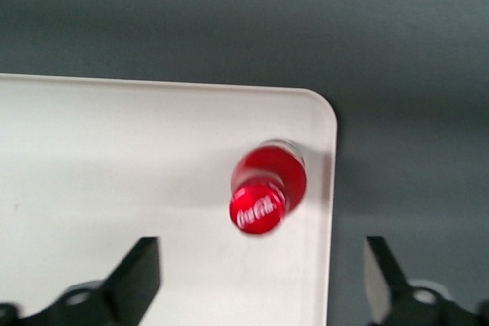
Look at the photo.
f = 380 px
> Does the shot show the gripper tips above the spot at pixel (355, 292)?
yes
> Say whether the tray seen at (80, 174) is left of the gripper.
yes
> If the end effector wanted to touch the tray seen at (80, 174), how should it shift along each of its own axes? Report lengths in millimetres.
left by 186 / down by 30 / forward by 207
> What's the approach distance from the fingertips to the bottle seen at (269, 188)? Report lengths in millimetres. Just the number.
35
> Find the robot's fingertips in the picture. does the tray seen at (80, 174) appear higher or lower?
higher
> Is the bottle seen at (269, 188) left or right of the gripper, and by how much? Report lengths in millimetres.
right by 3
